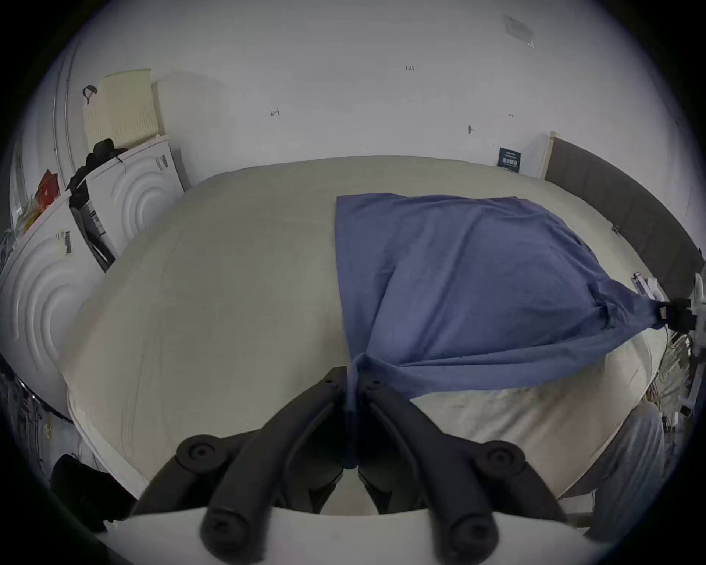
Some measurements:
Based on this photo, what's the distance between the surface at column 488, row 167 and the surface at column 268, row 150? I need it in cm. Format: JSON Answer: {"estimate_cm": 112.1}
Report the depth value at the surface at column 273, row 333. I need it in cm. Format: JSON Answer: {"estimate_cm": 21.7}
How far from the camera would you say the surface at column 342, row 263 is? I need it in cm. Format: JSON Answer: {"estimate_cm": 28.2}
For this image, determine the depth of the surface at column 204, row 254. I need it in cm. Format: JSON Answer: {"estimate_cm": 33.2}
